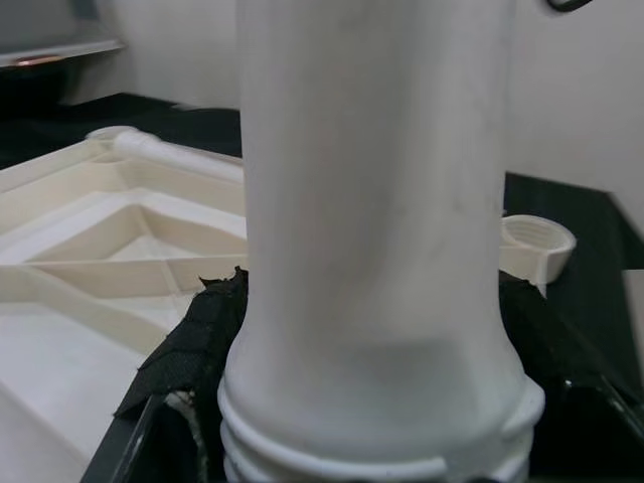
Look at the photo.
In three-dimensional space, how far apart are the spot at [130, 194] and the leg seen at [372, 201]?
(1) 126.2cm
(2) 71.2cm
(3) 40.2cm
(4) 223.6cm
3
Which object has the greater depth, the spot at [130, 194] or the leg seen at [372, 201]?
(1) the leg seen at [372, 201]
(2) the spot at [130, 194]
2
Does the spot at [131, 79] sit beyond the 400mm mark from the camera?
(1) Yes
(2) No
1
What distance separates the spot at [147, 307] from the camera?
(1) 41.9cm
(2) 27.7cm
2
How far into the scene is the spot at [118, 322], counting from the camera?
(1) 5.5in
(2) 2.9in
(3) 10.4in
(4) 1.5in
3
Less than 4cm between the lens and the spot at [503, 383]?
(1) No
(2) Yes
1
